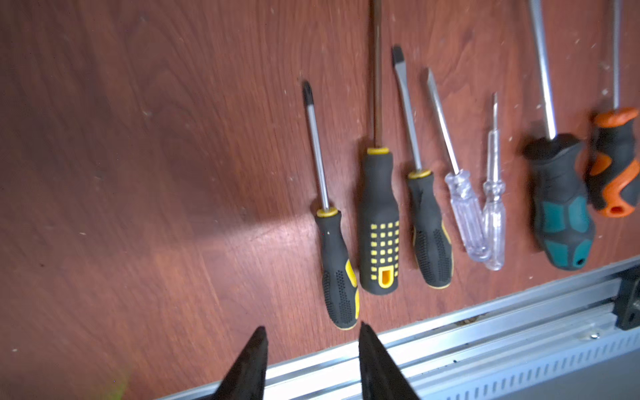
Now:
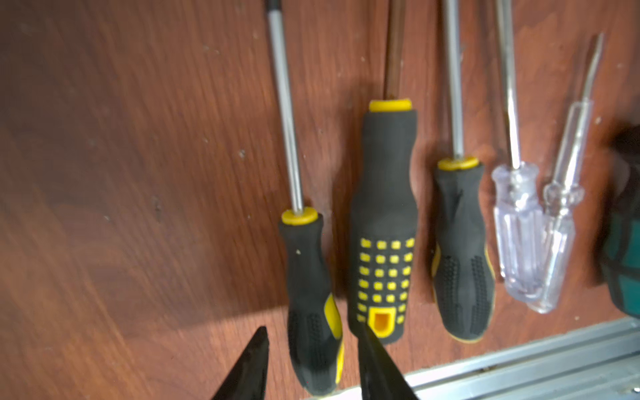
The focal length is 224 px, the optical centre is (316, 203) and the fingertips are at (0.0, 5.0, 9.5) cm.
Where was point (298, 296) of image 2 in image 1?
[329, 260]
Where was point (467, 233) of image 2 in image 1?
[428, 215]
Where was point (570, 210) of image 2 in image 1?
[500, 197]
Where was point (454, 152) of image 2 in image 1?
[416, 167]
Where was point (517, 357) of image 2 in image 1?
[489, 310]
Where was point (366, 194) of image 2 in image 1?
[367, 197]
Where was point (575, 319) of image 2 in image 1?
[529, 278]
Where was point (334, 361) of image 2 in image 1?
[354, 302]
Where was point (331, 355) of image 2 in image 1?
[351, 298]
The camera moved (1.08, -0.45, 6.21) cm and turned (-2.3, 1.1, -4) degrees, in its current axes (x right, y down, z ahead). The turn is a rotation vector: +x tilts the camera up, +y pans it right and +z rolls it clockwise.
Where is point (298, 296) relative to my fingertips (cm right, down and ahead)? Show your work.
In image 1: (329, 260)
Lens distortion: small
Corrected for the turn = (329, 260) rotated by (2.3, -1.1, 4) degrees = (321, 251)
Shift in y = 251 - 296 = -45 px
Pixels from centre = 251 - 203 = 48 px
Depth = (focal length * move down - pixels from centre * move ahead) / shift = (224 * (-0.45) - 48 * 6.21) / (-45) = (-100.8 - 298.08) / (-45) = -398.88 / (-45) = 8.9 cm
Right of the camera ≈ -0.7 cm
Down from the camera ≈ 3.4 cm
Offset = (right, down, depth) - fingertips = (-0.7, 3.4, 8.9) - (0.0, 5.0, 9.5) = (-0.7, -1.6, -0.6) cm
Between the fingers? maybe
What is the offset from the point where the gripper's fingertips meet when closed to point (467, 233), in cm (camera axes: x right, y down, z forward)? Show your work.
In image 1: (428, 215)
Lens distortion: small
Corrected for the turn = (428, 215) rotated by (2.3, -1.1, 4) degrees = (422, 213)
Shift in x = 422 - 467 = -45 px
Pixels from centre = 422 - 316 = 106 px
Depth = (focal length * move right - pixels from centre * move ahead) / shift = (224 * 1.08 - 106 * 6.21) / (-45) = (241.92 - 658.26) / (-45) = -416.34 / (-45) = 9.3 cm
Right of the camera = (x - centre x) * depth / focal length = (467 - 316) * 9.3 / 224 = 6.3 cm
Down from the camera = (y - centre y) * depth / focal length = (233 - 203) * 9.3 / 224 = 1.2 cm
Offset = (right, down, depth) - fingertips = (6.3, 1.2, 9.3) - (0.0, 5.0, 9.5) = (6.3, -3.8, -0.2) cm
Between the fingers? no
